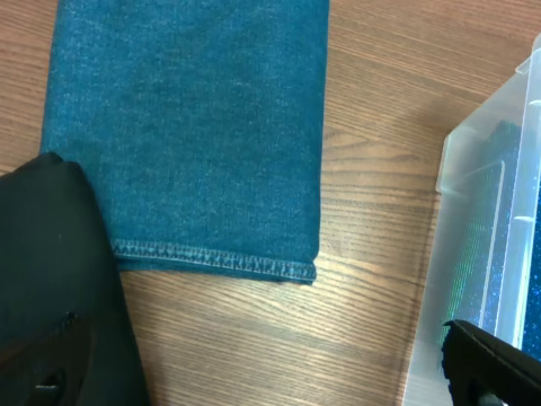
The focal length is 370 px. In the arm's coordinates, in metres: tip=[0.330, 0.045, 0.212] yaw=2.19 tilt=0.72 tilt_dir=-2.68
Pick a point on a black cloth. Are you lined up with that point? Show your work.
Black cloth: at (12, 259)
Spot straight below the gripper: (228, 310)
Error right in the picture ≈ -0.141 m
Error up in the picture ≈ 0.031 m
Picture right, in the arm's axes = (cos(yaw), sin(yaw)) = (cos(2.19), sin(2.19)) = (-0.580, 0.814)
Picture up, in the arm's axes = (-sin(yaw), cos(yaw)) = (-0.814, -0.580)
Move = error right × picture right + error up × picture up = -0.141 × (-0.580, 0.814) + 0.031 × (-0.814, -0.580) = (0.057, -0.133) m
Goal = tip + move = (0.330, 0.045) + (0.057, -0.133) = (0.387, -0.088) m
Length of the move = √(0.057² + (-0.133)²) = 0.145 m
Lined up (within 0.02 m)? 0.145 ≥ 0.02, so no
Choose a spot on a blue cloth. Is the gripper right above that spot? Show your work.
Blue cloth: at (186, 88)
Spot straight below the gripper: (228, 310)
Error right in the picture ≈ -0.041 m
Error up in the picture ≈ 0.169 m
Picture right, in the arm's axes = (cos(yaw), sin(yaw)) = (cos(2.19), sin(2.19)) = (-0.580, 0.814)
Picture up, in the arm's axes = (-sin(yaw), cos(yaw)) = (-0.814, -0.580)
Move = error right × picture right + error up × picture up = -0.041 × (-0.580, 0.814) + 0.169 × (-0.814, -0.580) = (-0.114, -0.131) m
Goal = tip + move = (0.330, 0.045) + (-0.114, -0.131) = (0.216, -0.086) m
Length of the move = √((-0.114)² + (-0.131)²) = 0.174 m
Lined up (within 0.02 m)? 0.174 ≥ 0.02, so no
